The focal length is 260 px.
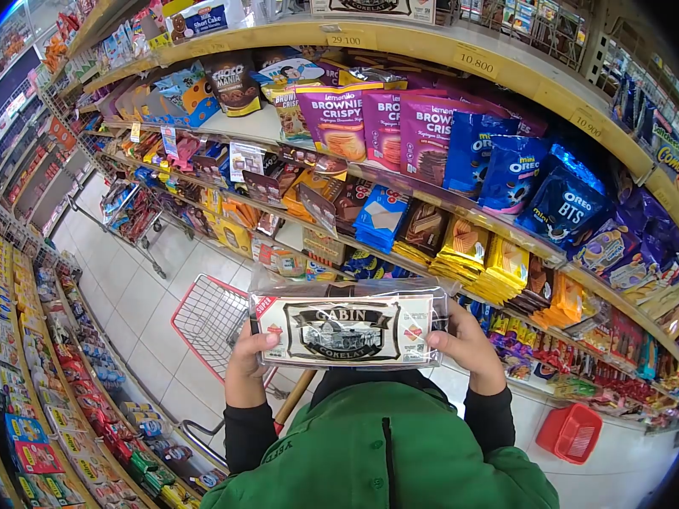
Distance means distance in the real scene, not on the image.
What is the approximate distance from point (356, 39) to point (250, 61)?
0.337m

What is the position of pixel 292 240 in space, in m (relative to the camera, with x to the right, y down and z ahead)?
(-0.170, -0.052, 0.939)

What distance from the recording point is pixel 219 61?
1.392ft

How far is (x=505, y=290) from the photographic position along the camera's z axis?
449 mm

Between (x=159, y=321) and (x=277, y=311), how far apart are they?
4.584ft

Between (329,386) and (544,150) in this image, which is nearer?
(544,150)

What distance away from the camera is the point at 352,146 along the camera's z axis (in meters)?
0.410

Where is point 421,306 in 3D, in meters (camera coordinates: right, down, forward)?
(0.083, 0.051, 0.249)

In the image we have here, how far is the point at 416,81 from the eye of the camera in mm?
350

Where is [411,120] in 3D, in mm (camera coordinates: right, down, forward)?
(104, -189, 327)

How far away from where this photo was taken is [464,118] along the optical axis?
0.296 metres

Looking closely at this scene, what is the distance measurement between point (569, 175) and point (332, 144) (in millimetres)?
380

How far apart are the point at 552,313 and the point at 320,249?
0.683 m

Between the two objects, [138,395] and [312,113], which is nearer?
[312,113]

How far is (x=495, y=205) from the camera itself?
1.179 feet

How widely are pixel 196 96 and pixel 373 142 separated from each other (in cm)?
47.7

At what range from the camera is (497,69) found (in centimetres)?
18.6

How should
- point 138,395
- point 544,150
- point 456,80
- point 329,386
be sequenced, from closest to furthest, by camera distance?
1. point 544,150
2. point 456,80
3. point 329,386
4. point 138,395

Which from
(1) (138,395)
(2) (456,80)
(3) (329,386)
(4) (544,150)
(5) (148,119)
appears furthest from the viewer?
(1) (138,395)

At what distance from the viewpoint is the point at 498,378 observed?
0.244 m

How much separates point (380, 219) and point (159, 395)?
140.0cm

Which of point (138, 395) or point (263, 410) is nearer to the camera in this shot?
point (263, 410)

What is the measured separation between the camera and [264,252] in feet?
3.669
